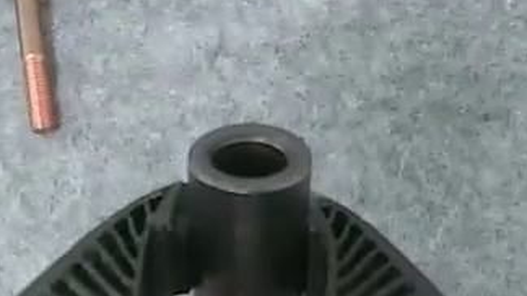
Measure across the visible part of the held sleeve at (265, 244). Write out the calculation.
Actual size ≈ 2.0 cm
Endpoints: (188, 243), (310, 246)
Size in pixels = sqrt((310 - 188)^2 + (246 - 243)^2) = 122 px
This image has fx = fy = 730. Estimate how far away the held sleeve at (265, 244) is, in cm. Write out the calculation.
Depth = focal length * actual size / size in pixels = 730 * 2.0 / 122 = 12.0 cm
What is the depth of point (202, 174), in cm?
11.8
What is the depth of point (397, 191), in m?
0.266
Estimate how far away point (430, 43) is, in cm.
28.6
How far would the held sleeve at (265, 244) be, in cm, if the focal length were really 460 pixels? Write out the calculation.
Depth = focal length * actual size / size in pixels = 460 * 2.0 / 122 = 7.5 cm
